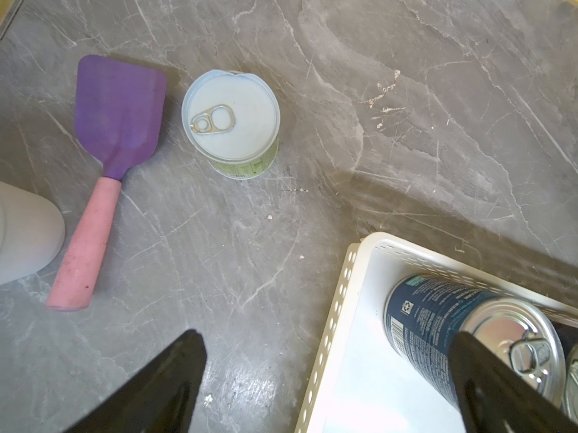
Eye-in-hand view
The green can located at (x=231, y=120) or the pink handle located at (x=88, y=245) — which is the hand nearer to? It would be the green can.
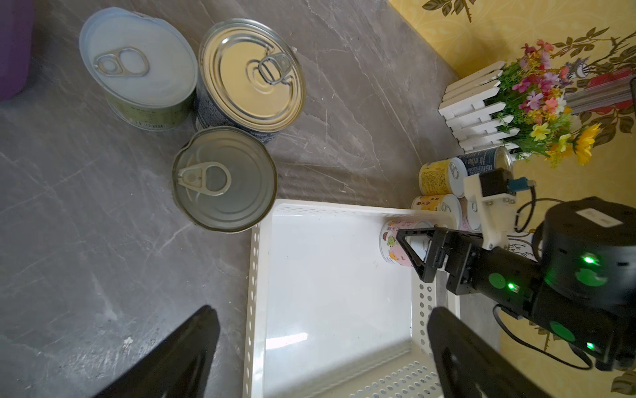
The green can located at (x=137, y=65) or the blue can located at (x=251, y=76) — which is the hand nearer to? It would be the blue can.
